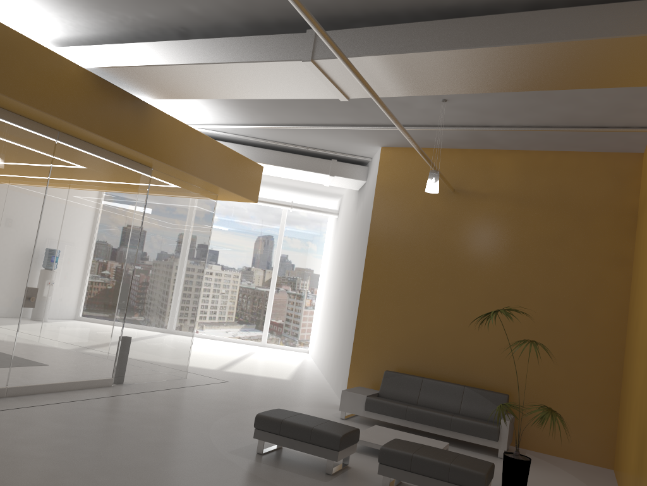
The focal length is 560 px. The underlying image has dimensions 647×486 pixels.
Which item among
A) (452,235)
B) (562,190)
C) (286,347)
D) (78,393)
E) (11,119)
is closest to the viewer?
(11,119)

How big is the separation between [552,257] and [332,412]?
162 inches

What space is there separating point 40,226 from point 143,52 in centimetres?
247

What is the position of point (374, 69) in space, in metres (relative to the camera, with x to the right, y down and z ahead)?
(0.50, -1.72, 5.55)

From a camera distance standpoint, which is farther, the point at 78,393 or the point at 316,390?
the point at 316,390

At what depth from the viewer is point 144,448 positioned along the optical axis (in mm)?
5518

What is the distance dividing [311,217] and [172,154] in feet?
32.1

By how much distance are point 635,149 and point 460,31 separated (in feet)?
15.0

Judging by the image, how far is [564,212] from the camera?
27.8ft

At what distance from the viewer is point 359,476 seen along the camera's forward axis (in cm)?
567

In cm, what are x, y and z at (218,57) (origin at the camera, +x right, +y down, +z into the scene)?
(-113, -199, 601)

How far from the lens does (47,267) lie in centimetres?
704

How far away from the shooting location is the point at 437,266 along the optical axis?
9.13m

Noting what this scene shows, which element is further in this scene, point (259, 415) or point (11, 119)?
point (11, 119)

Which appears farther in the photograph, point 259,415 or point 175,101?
point 175,101

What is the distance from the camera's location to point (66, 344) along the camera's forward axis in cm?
741

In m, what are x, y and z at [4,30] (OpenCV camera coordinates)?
(-3.26, -2.17, 5.73)

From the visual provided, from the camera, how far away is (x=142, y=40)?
688cm

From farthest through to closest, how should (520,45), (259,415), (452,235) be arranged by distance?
(452,235) → (259,415) → (520,45)

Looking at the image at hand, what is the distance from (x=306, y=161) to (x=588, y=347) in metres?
5.88

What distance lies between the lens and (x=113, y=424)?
6224 mm

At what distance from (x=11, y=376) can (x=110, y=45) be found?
4.14 meters

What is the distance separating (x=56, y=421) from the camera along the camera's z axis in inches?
236
